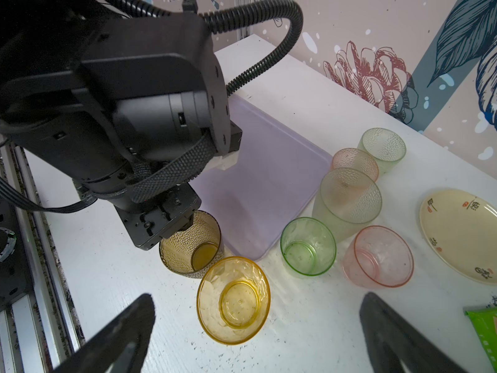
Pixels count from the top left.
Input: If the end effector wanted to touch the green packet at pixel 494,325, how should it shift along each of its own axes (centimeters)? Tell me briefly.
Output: Shift 31.9cm to the right, 20.0cm down and 10.5cm forward.
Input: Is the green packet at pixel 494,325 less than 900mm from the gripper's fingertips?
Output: Yep.
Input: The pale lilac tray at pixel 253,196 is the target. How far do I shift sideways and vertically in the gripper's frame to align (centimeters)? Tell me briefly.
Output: Move 0.5cm to the left and 11.4cm down.
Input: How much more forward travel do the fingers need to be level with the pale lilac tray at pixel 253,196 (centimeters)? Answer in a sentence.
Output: The forward distance from the fingertips along the tool axis to the pale lilac tray at pixel 253,196 is 28.5cm.
